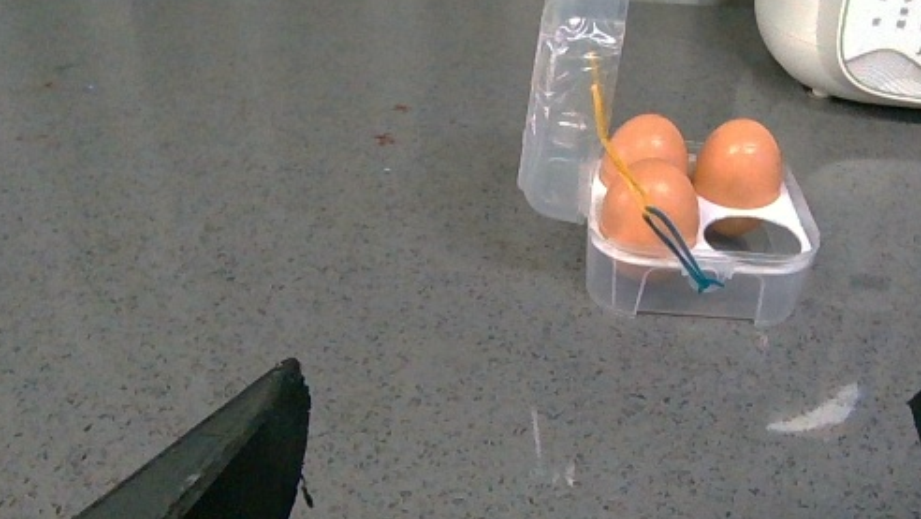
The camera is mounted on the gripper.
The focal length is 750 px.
axial distance tip to the egg at (740, 163) = 233 millimetres.
